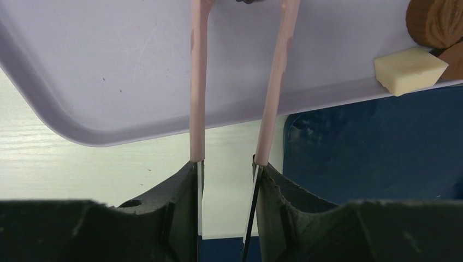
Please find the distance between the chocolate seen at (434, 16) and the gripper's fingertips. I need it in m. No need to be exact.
0.14
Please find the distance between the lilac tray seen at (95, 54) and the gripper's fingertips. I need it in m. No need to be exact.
0.10
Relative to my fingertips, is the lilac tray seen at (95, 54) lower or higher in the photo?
higher
